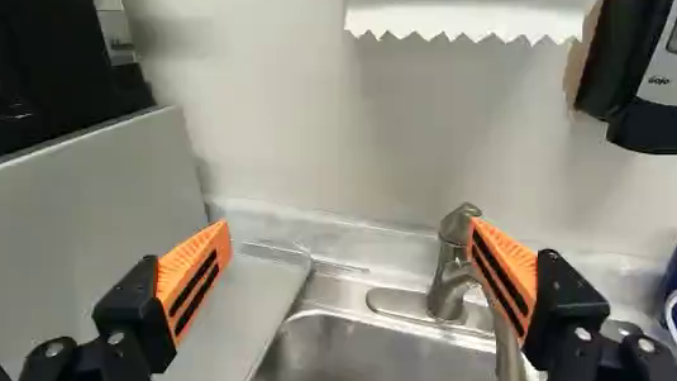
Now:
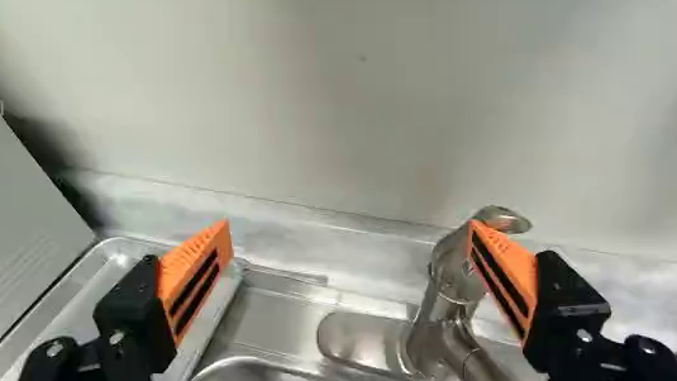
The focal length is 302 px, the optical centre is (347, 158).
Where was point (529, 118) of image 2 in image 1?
[490, 151]
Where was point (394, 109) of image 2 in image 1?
[416, 147]
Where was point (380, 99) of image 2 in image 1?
[408, 142]
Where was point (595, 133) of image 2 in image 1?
[526, 159]
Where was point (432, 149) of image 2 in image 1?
[438, 171]
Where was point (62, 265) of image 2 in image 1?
hidden
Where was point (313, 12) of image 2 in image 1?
[376, 98]
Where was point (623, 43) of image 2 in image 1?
[527, 112]
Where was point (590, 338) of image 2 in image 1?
on the gripper
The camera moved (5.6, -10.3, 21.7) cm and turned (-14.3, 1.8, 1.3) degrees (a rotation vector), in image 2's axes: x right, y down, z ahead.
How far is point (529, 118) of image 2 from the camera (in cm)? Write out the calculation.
In image 1: (490, 151)
Lens distortion: small
Without the rotation = (490, 151) rotated by (14.3, -1.8, -1.3) degrees = (483, 71)
Parallax in y = 71 − 118 = -47 px
Pixels from centre = 71 − 158 = -87 px
Depth = (focal length × move down − pixels from centre × move ahead) ÷ parallax = (302 × (-10.3) − (-87) × 21.7) ÷ (-47) = (-3110.6 − (-1887.9)) ÷ (-47) = -1222.7 ÷ (-47) = 26.0 cm
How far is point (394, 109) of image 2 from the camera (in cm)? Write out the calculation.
In image 1: (416, 147)
Lens distortion: small
Without the rotation = (416, 147) rotated by (14.3, -1.8, -1.3) degrees = (408, 68)
Parallax in y = 68 − 109 = -41 px
Pixels from centre = 68 − 158 = -90 px
Depth = (focal length × move down − pixels from centre × move ahead) ÷ parallax = (302 × (-10.3) − (-90) × 21.7) ÷ (-41) = (-3110.6 − (-1953)) ÷ (-41) = -1157.6 ÷ (-41) = 28.2 cm
